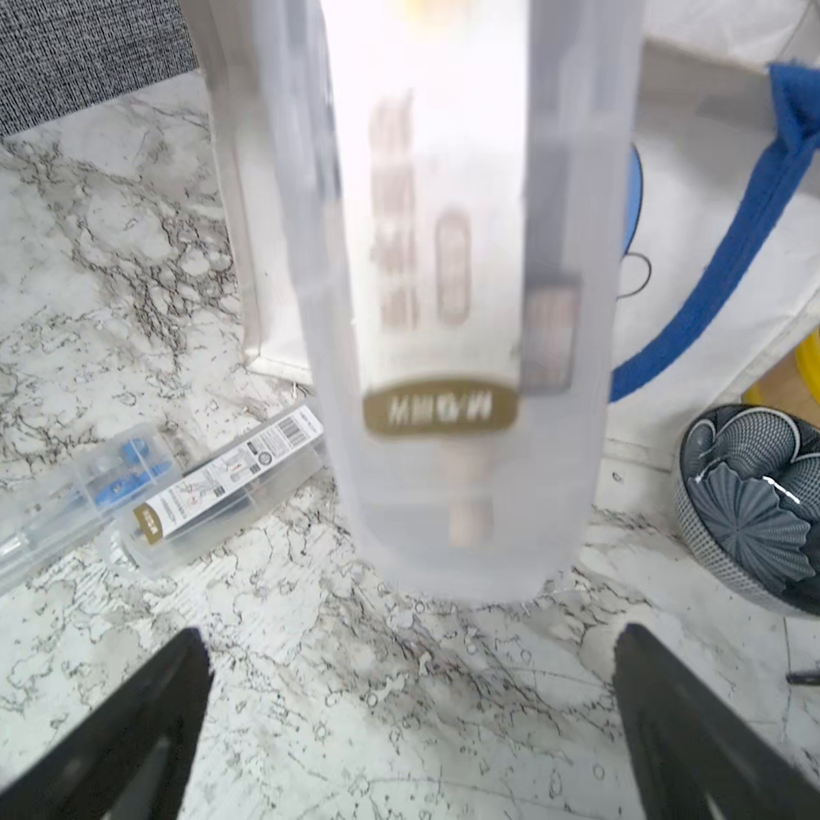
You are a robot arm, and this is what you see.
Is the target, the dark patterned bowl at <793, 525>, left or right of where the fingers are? right
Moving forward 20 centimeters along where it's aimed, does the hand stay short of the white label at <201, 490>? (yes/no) no
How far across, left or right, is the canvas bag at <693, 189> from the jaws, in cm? 11.6 to the right
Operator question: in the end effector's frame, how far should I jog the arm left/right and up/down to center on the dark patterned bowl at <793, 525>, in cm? 23.1 to the right / 10.1 down
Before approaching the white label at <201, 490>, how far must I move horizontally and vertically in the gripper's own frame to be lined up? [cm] 12.1 to the left / 7.3 down
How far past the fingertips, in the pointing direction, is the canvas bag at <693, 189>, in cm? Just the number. 14.5
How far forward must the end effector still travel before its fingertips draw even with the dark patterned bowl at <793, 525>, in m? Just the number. 0.156
